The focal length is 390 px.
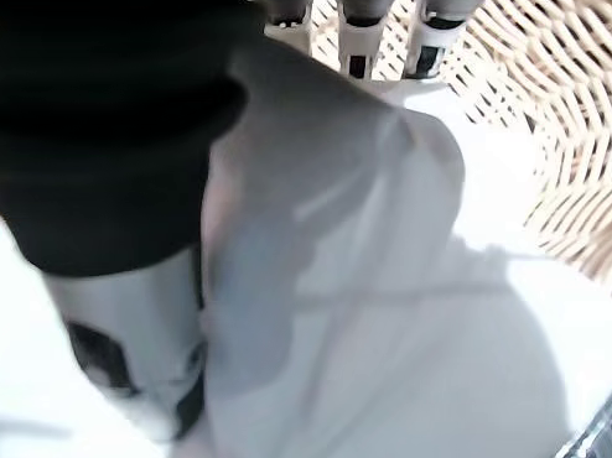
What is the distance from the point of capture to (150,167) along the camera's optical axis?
0.060 m

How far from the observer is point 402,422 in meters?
0.121

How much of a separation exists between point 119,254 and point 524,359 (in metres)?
0.121

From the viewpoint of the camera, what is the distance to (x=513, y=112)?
0.190 metres

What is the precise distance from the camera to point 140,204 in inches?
2.62

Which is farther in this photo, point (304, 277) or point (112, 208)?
point (304, 277)

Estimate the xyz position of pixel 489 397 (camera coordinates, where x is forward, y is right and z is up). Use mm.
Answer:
(123, 57, -53)

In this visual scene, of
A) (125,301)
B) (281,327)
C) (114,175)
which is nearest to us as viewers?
(114,175)

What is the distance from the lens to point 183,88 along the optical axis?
0.058 meters

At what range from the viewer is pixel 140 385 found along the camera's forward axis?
0.097 m

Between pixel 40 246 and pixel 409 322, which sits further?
pixel 409 322

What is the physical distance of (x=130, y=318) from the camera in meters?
0.085

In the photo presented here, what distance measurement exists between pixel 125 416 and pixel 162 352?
0.083 feet

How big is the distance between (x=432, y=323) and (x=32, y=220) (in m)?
0.111

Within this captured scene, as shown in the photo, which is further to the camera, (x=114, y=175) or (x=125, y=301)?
(x=125, y=301)

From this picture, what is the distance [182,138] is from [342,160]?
69 millimetres

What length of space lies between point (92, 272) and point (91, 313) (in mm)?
11

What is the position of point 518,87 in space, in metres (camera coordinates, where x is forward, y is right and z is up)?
(0.188, 0.103, 0.069)

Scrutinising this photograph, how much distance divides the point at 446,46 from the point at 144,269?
0.352 feet

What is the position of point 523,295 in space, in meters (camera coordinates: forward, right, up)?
(0.127, 0.070, -0.021)

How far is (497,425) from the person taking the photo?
12.1 cm

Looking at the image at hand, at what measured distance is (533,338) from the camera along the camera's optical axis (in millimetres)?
125

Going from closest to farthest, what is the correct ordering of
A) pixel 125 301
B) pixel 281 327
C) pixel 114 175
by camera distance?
pixel 114 175 < pixel 125 301 < pixel 281 327
